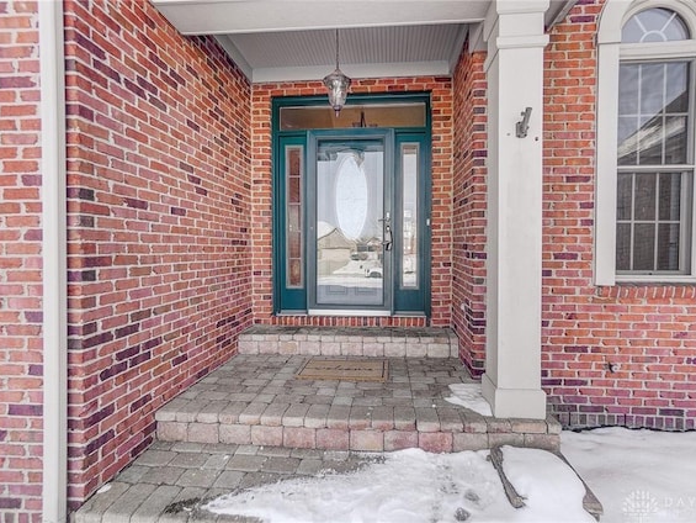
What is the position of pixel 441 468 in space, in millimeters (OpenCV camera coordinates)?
(524, 1147, 2110)

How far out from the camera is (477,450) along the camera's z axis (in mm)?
2226

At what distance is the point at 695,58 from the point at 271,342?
4.02m

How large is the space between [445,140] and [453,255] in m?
1.17

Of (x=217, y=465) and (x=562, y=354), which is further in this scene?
(x=562, y=354)

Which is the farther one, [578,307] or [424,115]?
[424,115]

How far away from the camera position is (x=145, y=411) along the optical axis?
2.36 m

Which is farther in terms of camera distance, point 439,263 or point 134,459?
point 439,263

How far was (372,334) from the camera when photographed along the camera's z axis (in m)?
3.61

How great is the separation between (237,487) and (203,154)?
7.78 ft

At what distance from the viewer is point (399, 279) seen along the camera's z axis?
13.4 ft

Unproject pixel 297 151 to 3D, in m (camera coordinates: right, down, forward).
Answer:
(-0.54, -1.20, 4.18)

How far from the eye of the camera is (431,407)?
2438 mm

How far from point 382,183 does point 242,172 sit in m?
1.44

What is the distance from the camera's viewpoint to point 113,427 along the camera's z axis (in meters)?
2.11

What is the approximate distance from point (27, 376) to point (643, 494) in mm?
3171

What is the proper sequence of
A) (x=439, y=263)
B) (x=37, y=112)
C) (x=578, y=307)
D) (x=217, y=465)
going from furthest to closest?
1. (x=439, y=263)
2. (x=578, y=307)
3. (x=217, y=465)
4. (x=37, y=112)

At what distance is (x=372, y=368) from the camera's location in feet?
10.5

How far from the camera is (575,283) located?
8.80ft

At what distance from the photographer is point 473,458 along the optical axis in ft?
7.10

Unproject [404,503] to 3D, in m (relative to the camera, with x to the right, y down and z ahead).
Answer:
(0.28, 1.17, 1.83)

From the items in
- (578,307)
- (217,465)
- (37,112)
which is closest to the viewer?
(37,112)

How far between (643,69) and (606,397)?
2.39 metres
